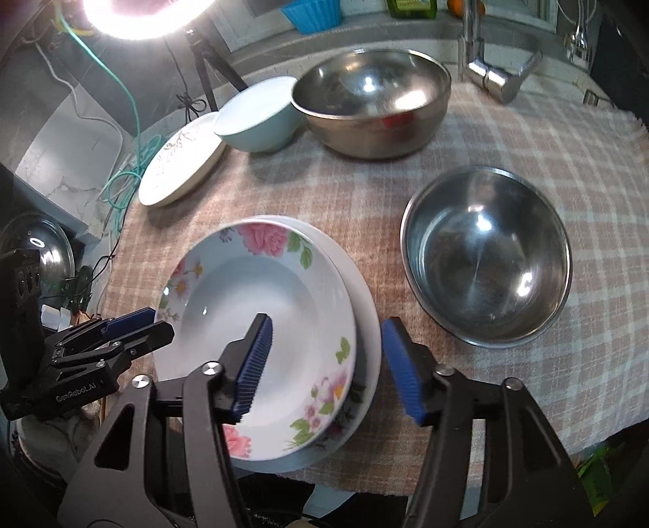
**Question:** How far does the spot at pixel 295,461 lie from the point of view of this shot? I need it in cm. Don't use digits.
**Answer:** twelve centimetres

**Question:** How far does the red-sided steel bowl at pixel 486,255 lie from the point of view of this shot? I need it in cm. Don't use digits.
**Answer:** fifteen centimetres

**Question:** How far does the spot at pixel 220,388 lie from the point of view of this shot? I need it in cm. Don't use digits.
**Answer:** seven centimetres

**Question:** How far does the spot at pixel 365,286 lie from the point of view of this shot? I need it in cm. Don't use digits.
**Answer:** sixteen centimetres

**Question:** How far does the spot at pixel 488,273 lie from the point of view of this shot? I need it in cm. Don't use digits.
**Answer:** fourteen centimetres

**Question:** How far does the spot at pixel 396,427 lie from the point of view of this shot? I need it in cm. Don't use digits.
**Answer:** fourteen centimetres

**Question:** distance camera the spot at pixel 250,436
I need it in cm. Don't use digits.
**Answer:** fourteen centimetres

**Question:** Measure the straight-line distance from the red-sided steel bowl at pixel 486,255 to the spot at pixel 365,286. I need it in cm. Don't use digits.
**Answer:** nine centimetres

